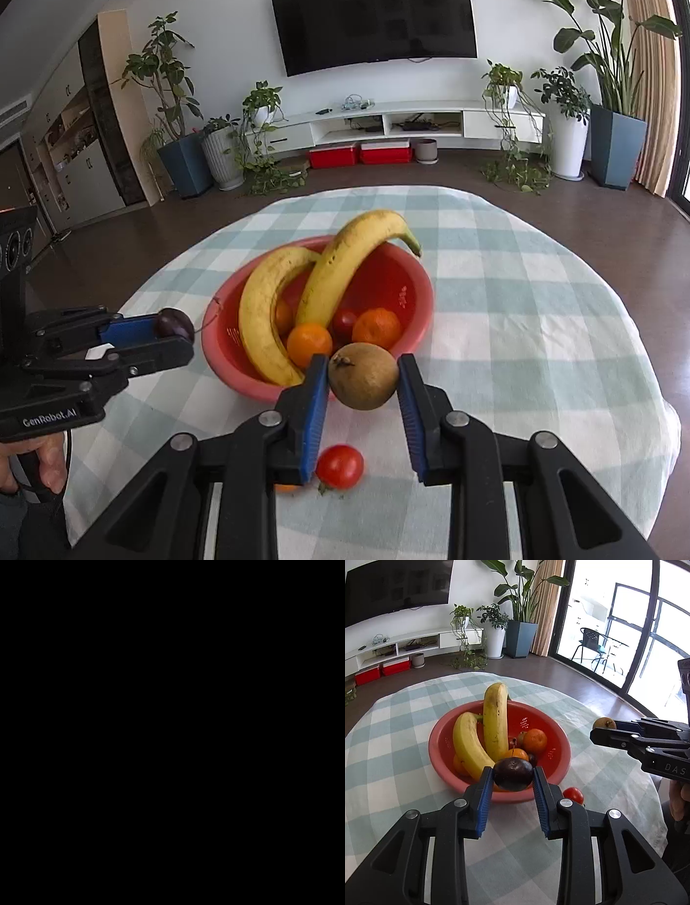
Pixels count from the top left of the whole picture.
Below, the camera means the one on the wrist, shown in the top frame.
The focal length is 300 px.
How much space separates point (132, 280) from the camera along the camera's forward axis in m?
1.48

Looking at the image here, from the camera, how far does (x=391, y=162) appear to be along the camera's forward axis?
6.392 feet

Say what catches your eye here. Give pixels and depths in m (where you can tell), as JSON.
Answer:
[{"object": "bowl", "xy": [417, 299], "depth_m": 0.220}, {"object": "red tomato", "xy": [340, 466], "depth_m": 0.159}, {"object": "orange", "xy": [285, 487]}, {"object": "brown round fruit", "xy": [363, 376], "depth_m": 0.099}]

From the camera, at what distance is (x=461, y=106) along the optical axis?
1.50 meters

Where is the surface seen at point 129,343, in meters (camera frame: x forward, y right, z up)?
(0.157, -0.142, -0.040)

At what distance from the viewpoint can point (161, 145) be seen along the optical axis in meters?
2.12

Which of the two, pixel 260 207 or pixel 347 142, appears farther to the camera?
pixel 347 142

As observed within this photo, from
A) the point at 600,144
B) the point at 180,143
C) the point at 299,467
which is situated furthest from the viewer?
the point at 180,143

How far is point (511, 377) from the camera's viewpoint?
0.669 ft

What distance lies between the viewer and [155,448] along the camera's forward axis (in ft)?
0.67

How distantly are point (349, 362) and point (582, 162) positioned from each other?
2.20 meters

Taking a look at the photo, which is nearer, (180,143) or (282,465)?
(282,465)

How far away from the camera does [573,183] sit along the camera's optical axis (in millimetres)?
1451

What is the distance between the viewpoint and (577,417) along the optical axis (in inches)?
6.22

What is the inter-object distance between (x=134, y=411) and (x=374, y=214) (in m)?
0.32

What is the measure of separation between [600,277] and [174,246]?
1.98m

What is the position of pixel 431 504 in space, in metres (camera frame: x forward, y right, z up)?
(0.147, 0.053, -0.143)

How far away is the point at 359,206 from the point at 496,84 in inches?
61.91
